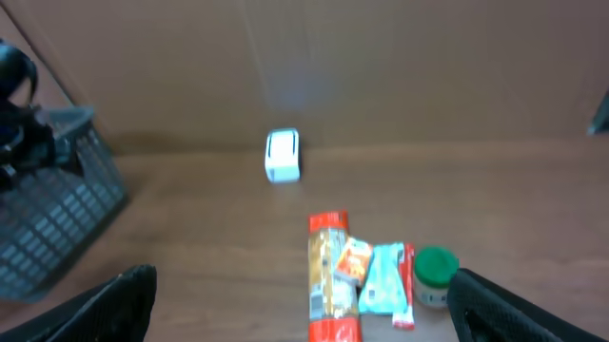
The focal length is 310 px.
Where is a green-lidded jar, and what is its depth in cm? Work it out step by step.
Position in the image: (436, 261)
Edge pixels: (423, 303), (441, 247)
Size in the image = √((441 − 423)² + (303 − 247)²) = 59 px
Actual size ≈ 9.8 cm
Depth = focal length × actual size / size in the image = 310 × 9.8 / 59 = 51.5 cm
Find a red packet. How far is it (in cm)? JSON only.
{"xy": [402, 319], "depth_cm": 50.0}
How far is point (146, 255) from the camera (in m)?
0.731
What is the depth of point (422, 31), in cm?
68.0
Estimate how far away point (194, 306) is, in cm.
60.0
